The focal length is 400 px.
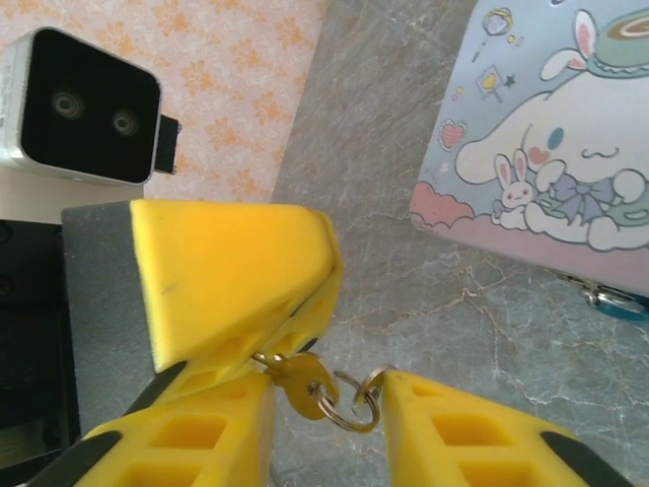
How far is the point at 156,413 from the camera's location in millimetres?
70

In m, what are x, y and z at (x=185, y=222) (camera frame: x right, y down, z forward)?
(-0.028, -0.003, 0.077)

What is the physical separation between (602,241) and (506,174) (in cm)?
4.9

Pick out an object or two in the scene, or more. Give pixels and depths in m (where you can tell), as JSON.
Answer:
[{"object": "table", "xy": [406, 294], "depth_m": 0.308}, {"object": "tin", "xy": [527, 152], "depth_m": 0.154}, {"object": "padlock", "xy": [611, 300], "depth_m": 0.146}, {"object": "thin silvery wire ring", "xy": [350, 401]}, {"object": "key", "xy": [292, 379], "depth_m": 0.094}]

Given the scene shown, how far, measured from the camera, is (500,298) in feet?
0.770

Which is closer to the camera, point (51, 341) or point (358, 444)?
point (51, 341)

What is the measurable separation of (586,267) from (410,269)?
0.618 ft

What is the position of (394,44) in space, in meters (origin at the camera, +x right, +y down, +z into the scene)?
(0.071, -0.210, 0.422)

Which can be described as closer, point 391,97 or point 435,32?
point 435,32

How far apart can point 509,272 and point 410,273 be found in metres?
0.088

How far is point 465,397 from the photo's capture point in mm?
76

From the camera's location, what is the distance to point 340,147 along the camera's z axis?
47.6cm

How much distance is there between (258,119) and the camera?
69.6 cm

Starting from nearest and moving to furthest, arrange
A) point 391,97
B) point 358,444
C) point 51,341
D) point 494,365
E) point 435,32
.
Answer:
1. point 51,341
2. point 494,365
3. point 358,444
4. point 435,32
5. point 391,97

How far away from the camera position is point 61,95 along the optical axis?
0.120m

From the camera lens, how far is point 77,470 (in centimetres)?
5.5

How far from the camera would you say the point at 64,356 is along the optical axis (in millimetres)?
105
